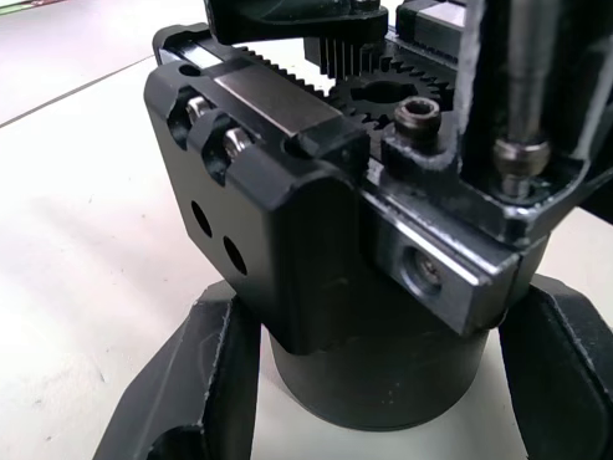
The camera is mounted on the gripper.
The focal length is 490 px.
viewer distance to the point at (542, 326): 2.8 inches
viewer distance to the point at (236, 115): 2.6 inches
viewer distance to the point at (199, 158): 2.6 inches
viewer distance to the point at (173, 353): 2.7 inches
